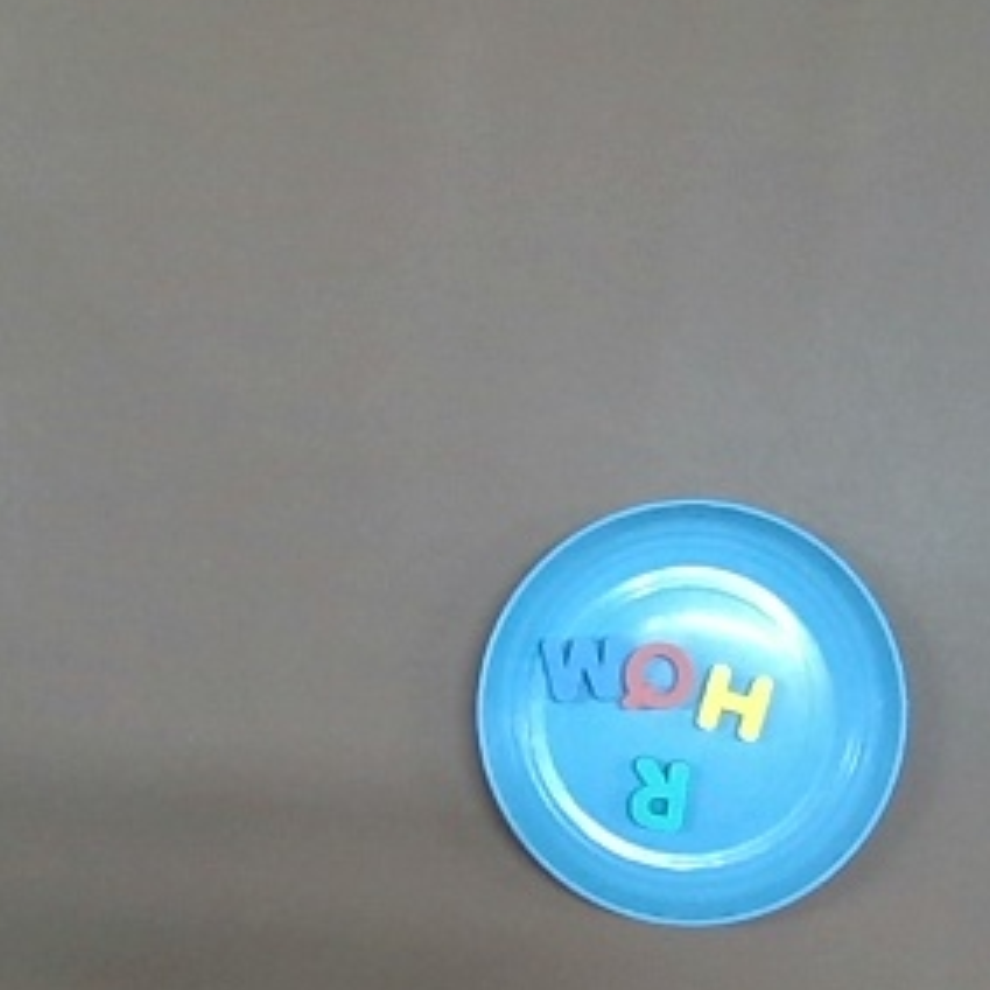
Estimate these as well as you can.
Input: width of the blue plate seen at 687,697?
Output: 0.196 m
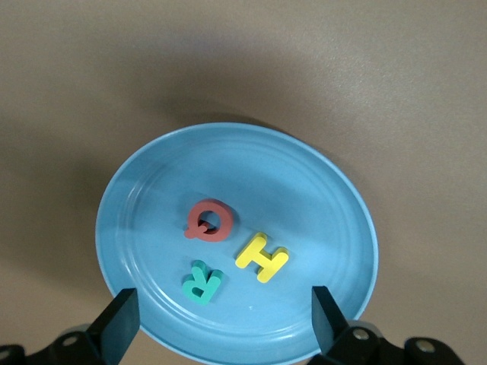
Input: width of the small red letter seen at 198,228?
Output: 0.032 m
